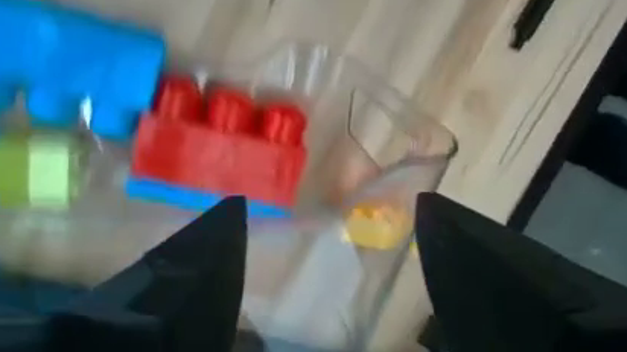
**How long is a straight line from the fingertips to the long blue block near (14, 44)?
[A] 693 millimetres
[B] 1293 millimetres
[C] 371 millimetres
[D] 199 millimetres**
[D]

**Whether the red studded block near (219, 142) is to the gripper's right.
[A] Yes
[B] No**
[B]

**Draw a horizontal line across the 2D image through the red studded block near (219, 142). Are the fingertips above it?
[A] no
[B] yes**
[A]

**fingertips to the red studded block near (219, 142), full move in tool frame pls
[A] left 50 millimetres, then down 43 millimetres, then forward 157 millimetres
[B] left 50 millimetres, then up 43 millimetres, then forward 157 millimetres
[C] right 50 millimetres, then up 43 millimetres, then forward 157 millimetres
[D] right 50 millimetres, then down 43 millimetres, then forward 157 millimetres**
[A]

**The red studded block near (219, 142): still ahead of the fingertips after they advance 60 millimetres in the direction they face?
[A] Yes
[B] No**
[A]

